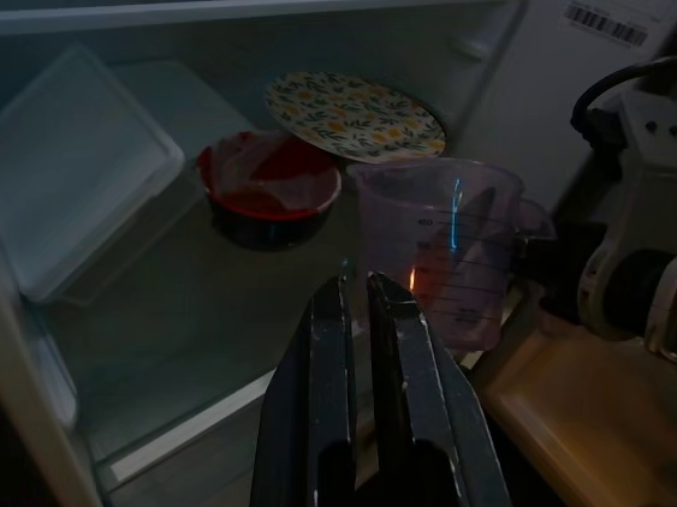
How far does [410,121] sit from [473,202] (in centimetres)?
27.0

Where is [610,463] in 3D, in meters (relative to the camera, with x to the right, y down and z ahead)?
(0.294, 0.227, 0.534)

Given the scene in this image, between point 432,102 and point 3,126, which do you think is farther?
point 432,102

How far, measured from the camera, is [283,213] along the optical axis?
1.392ft

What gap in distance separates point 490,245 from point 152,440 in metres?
0.23

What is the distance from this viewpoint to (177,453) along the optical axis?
30.2cm

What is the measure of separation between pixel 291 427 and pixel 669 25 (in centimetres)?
43.1

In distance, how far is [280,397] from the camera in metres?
0.07

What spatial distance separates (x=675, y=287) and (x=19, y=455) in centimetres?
28.4

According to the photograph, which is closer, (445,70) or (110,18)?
(110,18)

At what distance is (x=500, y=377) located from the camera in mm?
620

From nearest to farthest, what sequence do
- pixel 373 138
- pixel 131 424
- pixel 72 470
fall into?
1. pixel 72 470
2. pixel 131 424
3. pixel 373 138

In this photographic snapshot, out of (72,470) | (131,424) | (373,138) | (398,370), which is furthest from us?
(373,138)

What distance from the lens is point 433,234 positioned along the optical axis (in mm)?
270

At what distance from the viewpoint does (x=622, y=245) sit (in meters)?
0.25

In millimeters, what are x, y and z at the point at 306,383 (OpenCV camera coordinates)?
(-5, 20, 74)

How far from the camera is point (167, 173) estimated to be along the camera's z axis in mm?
312

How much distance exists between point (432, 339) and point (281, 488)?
33 millimetres

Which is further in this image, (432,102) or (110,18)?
(432,102)

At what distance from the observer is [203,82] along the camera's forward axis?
509 mm

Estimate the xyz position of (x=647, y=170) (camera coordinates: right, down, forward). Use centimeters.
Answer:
(15.3, -4.1, 24.1)

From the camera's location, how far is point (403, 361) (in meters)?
0.08

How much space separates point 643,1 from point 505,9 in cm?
11.2
